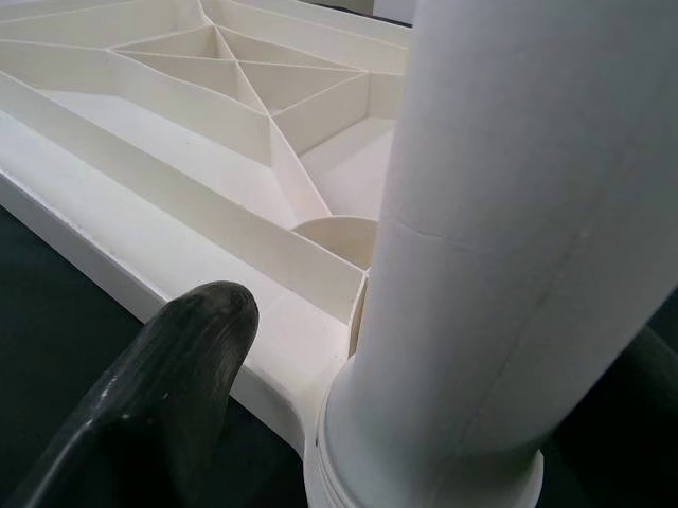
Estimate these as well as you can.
Point (x=162, y=330) is at a depth of 6.6 centimetres.
The image puts point (x=120, y=297) at a depth of 15.2 centimetres.
Point (x=253, y=259) is at a depth of 15.1 centimetres.
Depth comparison of point (x=249, y=182) and point (x=374, y=289): the farther is point (x=249, y=182).
The range from the camera to point (x=213, y=386) is 6.8 centimetres.
